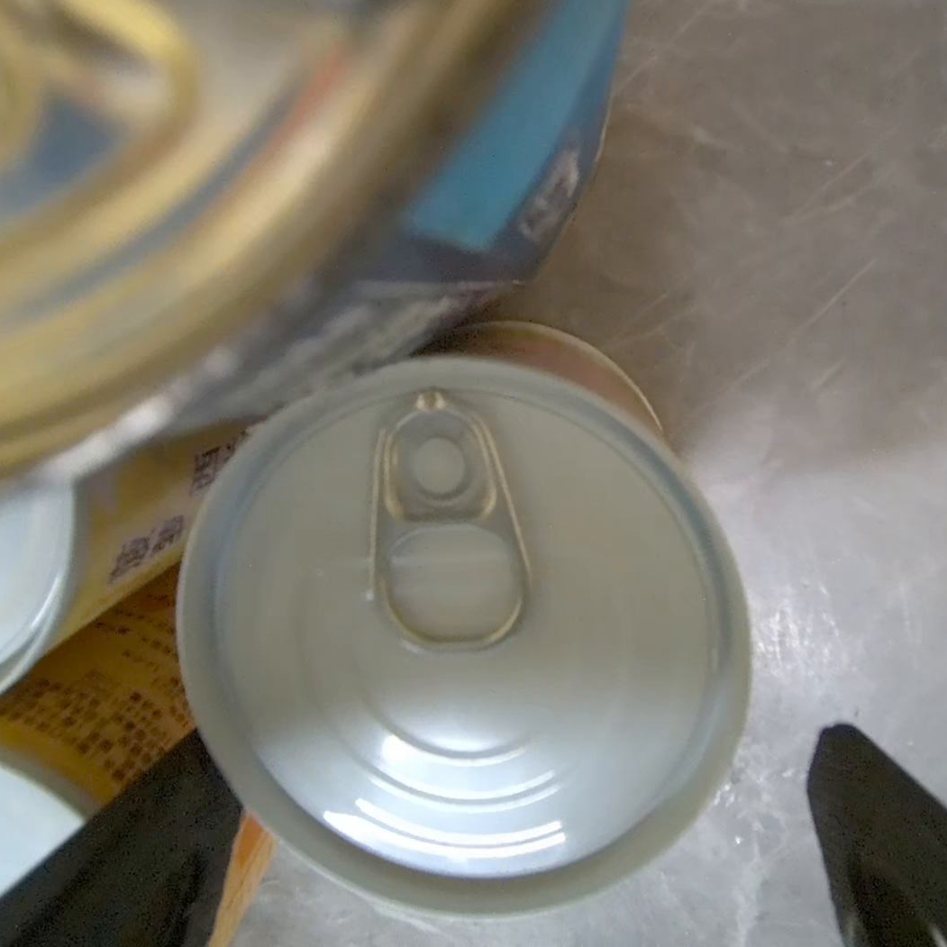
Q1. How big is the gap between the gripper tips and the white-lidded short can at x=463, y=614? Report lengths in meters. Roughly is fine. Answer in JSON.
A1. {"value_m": 0.03}

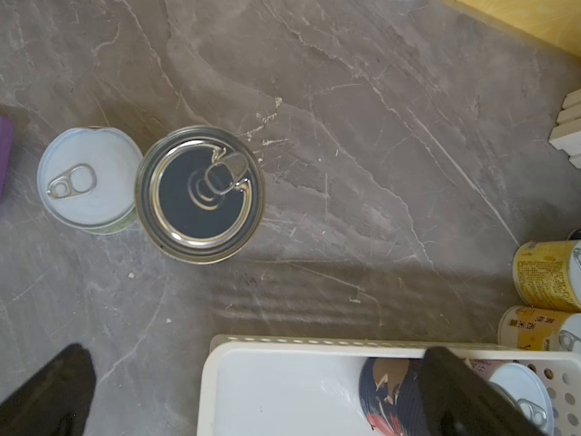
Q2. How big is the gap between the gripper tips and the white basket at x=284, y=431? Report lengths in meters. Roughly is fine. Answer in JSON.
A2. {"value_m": 0.27}

